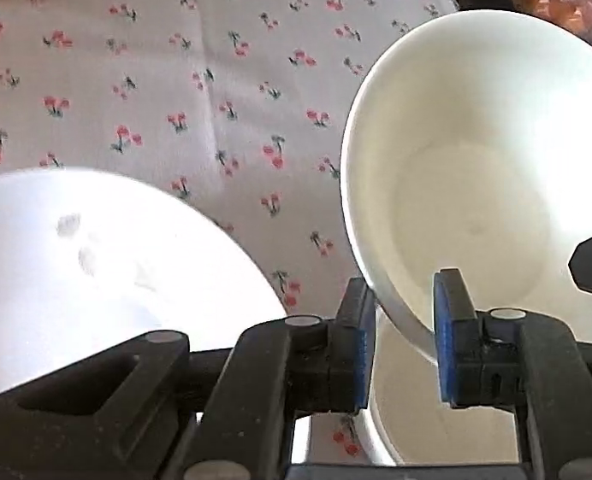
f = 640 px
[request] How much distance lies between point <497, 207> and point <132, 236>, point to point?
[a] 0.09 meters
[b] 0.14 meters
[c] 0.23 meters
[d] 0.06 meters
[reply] b
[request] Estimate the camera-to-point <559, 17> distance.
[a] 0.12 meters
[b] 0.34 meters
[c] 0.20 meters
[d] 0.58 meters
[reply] d
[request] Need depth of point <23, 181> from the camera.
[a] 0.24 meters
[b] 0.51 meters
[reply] a
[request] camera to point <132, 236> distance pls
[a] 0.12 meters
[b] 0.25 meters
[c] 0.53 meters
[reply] b
